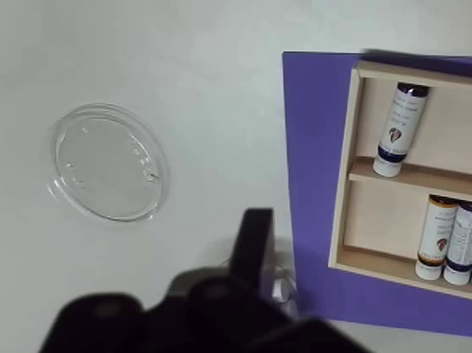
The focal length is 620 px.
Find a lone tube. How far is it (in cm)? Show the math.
Pixel: (401, 127)
Endpoints: (385, 176), (414, 85)
Apparent span = sqrt((414 - 385)^2 + (176 - 85)^2) = 96 px
Real span: about 7.8 cm
Depth = focal length * real span / apparent span = 620 * 7.8 / 96 = 50.4 cm
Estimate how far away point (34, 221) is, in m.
0.616
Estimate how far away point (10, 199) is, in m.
0.609
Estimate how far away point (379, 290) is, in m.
0.565
